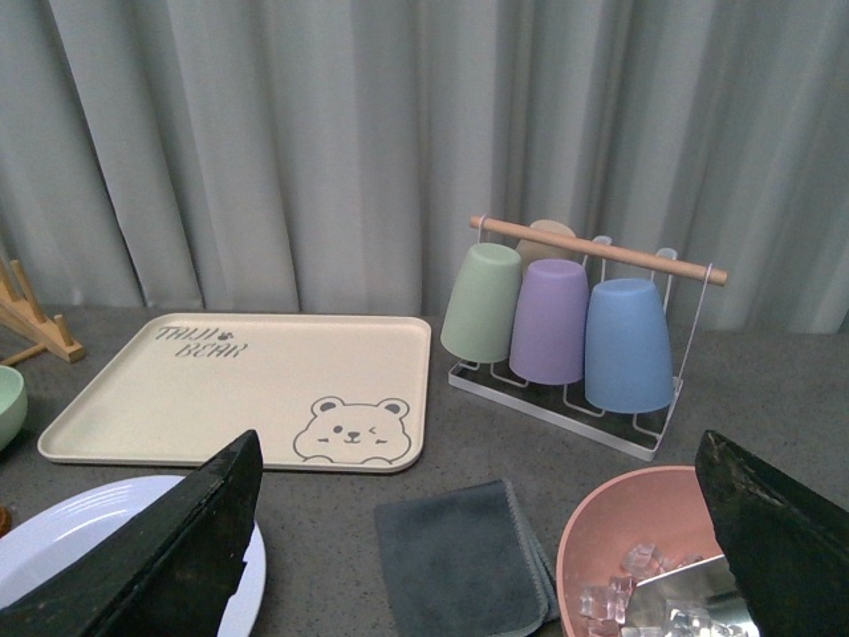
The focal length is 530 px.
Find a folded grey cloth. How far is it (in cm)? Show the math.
Position in the image: (458, 559)
Endpoints: (385, 585), (542, 551)
Size in the image = √((542 − 385)² + (585 − 551)²) = 161 px
Actual size ≈ 12.2 cm
Depth = focal length × actual size ÷ size in the image = 530 × 12.2 ÷ 161 = 40.2 cm
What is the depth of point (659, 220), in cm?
65.3
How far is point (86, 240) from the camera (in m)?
0.718
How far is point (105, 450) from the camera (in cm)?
52.5
